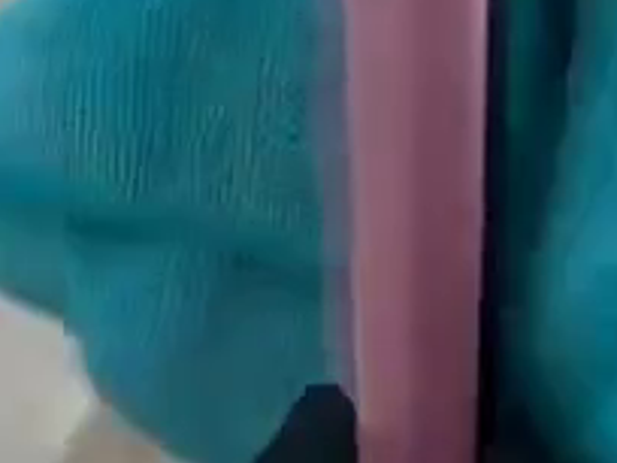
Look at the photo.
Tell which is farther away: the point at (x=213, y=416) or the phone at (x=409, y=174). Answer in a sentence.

The point at (x=213, y=416) sits farther back.

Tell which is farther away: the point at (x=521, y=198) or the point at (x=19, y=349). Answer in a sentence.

The point at (x=19, y=349) sits farther back.

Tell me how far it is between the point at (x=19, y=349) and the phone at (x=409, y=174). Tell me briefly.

Just about 0.251 metres.

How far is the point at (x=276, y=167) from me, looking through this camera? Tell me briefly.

Approximately 0.110 metres.

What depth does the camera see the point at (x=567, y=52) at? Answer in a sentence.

That's 0.094 metres.

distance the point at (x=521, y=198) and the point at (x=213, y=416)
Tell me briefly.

0.052 metres

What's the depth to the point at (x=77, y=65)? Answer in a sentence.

The point at (x=77, y=65) sits about 0.111 metres away.

